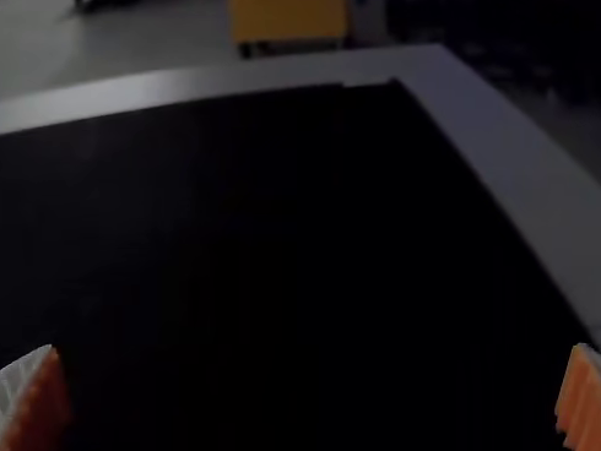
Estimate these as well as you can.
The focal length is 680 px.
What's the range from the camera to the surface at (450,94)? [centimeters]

Depth: 86.7 cm.

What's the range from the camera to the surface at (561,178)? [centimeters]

Depth: 61.4 cm.

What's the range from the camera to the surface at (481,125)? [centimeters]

Depth: 75.3 cm.

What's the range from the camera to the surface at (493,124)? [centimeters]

Depth: 75.5 cm.

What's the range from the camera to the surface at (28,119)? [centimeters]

Depth: 96.2 cm.

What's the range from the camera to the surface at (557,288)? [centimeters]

Depth: 44.9 cm.

